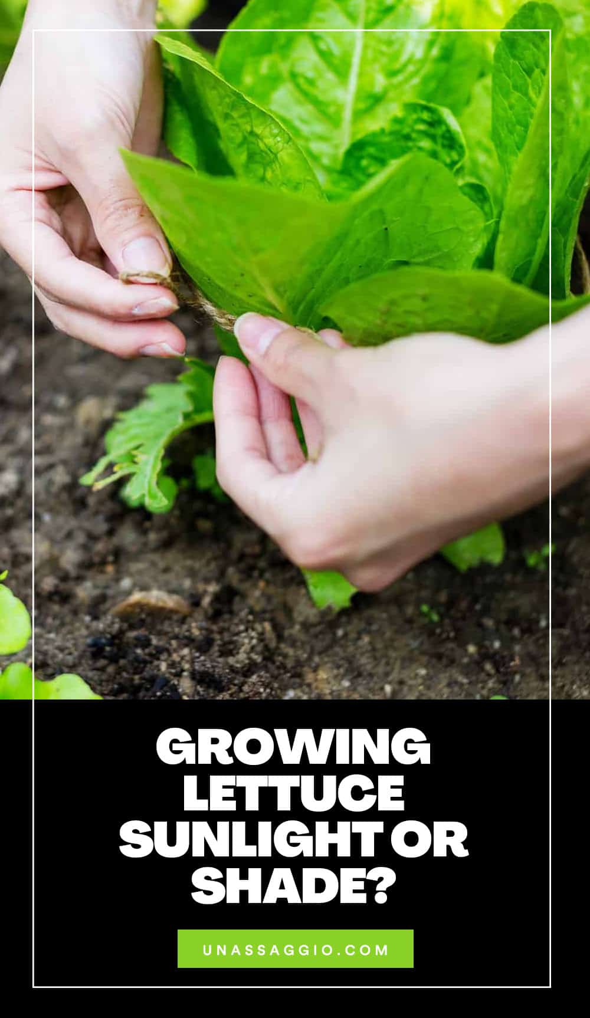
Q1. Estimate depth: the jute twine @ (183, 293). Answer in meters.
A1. ~0.587 meters.

